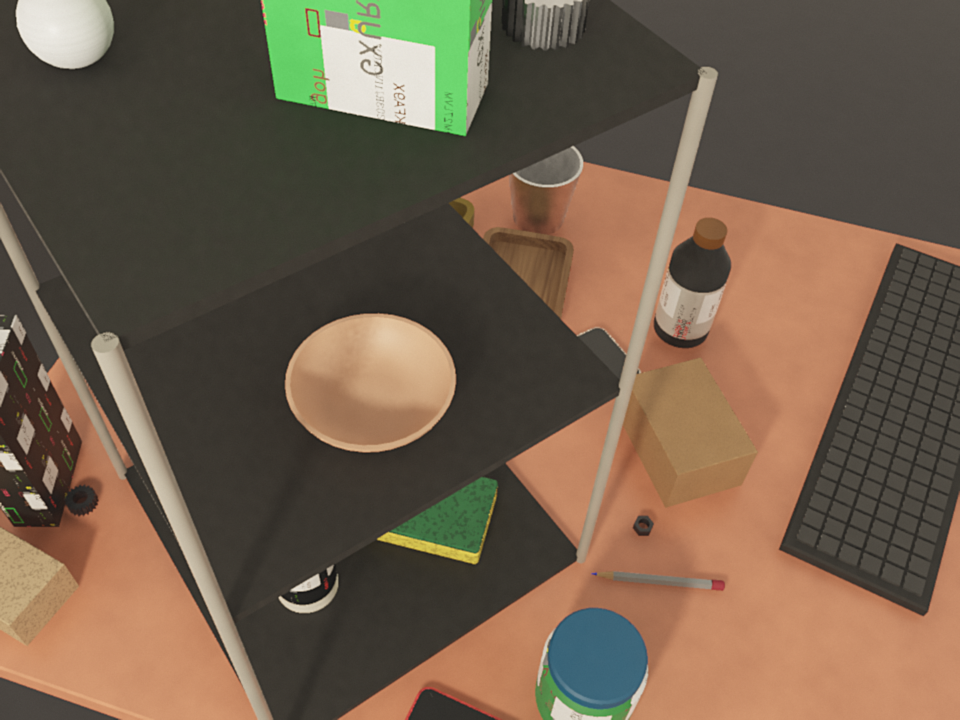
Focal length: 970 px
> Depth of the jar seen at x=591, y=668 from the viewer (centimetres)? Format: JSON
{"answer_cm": 70.4}
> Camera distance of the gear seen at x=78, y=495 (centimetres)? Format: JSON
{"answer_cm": 87.5}
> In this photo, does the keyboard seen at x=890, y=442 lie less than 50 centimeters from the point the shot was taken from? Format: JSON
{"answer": false}
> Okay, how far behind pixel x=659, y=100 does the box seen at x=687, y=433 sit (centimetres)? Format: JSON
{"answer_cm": 42.4}
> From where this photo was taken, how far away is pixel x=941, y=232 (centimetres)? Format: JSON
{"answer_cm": 245.4}
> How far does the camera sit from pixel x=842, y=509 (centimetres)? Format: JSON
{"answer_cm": 88.2}
